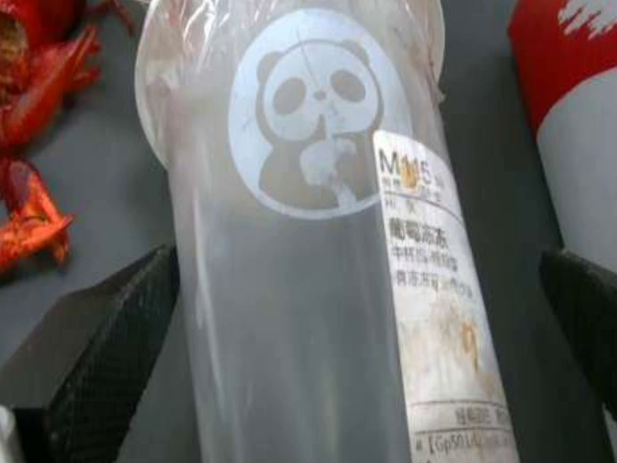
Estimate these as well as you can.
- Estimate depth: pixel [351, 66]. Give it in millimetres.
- 88 millimetres.
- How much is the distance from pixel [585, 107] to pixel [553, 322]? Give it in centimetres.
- 5.9 centimetres.
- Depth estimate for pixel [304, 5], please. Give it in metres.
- 0.091 metres.
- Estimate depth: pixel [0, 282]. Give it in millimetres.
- 145 millimetres.
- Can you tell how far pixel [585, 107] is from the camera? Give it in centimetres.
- 14.7 centimetres.
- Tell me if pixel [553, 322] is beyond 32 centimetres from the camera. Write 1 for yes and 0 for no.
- 0
